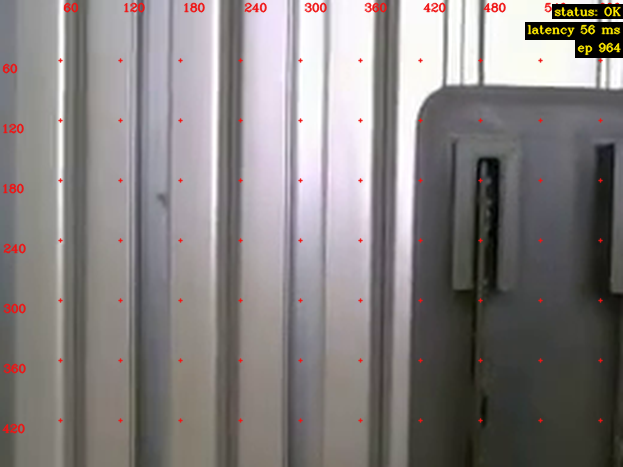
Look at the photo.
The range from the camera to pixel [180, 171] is 25.1 centimeters.
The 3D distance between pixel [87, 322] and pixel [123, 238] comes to 2.4 centimeters.
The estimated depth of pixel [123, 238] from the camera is 25.3 centimeters.
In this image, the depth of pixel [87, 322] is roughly 25.4 centimeters.
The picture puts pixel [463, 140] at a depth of 21.3 centimeters.
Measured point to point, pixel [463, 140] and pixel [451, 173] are 2.3 centimeters apart.
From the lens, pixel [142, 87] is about 25.4 centimeters away.
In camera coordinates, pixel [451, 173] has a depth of 23.5 centimeters.
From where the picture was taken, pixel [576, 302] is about 23.1 centimeters away.
